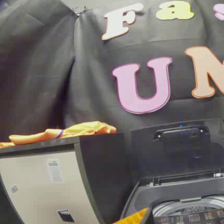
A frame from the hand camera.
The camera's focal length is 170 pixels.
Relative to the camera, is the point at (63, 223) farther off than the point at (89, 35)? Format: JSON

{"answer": false}

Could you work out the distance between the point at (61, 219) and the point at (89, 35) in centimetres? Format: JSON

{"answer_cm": 107.8}

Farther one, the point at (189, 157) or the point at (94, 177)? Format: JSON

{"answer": "point at (189, 157)"}

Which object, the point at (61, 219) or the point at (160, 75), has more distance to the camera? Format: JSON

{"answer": "point at (160, 75)"}

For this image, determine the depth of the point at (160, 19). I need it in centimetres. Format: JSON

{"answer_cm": 85.4}

